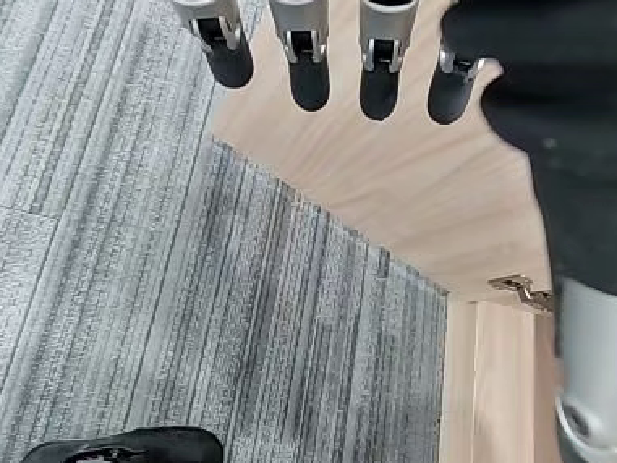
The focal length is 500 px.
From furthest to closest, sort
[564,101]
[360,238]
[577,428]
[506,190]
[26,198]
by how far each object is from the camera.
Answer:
[360,238], [26,198], [506,190], [577,428], [564,101]

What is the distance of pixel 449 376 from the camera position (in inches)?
27.04

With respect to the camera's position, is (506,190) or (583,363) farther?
(506,190)

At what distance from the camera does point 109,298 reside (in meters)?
0.56

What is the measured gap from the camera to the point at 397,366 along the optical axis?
678 millimetres

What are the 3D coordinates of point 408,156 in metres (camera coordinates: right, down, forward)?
(0.095, -0.072, 0.472)

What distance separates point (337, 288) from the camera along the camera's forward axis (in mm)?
670

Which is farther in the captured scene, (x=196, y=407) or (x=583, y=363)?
(x=196, y=407)

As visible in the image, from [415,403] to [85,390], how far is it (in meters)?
0.40

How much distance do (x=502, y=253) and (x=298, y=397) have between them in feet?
0.97

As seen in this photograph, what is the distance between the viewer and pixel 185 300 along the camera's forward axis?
592 millimetres

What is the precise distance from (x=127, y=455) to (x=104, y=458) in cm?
2.4

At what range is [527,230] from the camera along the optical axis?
0.49 metres

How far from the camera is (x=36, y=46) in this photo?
0.60m

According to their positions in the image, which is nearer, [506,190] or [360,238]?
[506,190]

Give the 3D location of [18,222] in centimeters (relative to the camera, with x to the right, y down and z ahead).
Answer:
(-29.9, -0.9, 54.6)

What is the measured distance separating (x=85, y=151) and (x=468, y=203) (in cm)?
42.6

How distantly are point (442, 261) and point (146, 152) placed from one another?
1.262ft

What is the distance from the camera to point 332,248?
681mm

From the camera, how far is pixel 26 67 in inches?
23.13

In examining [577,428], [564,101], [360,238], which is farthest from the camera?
[360,238]

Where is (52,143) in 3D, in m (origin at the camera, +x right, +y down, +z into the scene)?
(-0.280, -0.097, 0.578)

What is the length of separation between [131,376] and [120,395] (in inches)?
0.84
